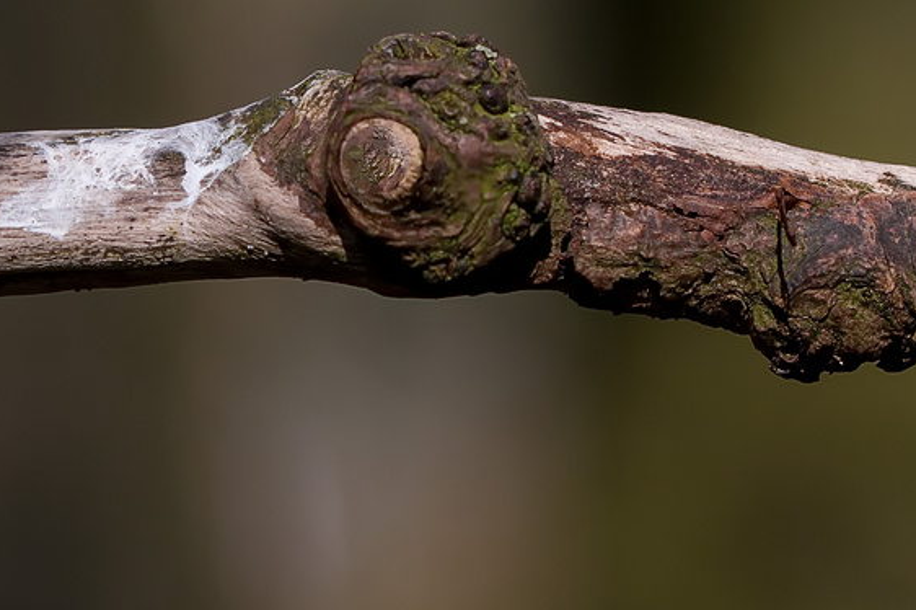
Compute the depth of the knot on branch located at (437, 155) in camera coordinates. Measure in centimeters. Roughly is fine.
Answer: Approximately 25 cm.
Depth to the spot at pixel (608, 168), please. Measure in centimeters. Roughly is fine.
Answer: Approximately 27 cm.
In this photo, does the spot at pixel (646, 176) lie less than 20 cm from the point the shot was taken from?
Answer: No.
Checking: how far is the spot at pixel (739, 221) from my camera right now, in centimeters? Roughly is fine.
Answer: Approximately 27 cm.
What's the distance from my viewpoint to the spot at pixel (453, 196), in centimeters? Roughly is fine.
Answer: Approximately 25 cm.
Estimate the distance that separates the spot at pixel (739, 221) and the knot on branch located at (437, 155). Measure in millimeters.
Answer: Approximately 42 mm.
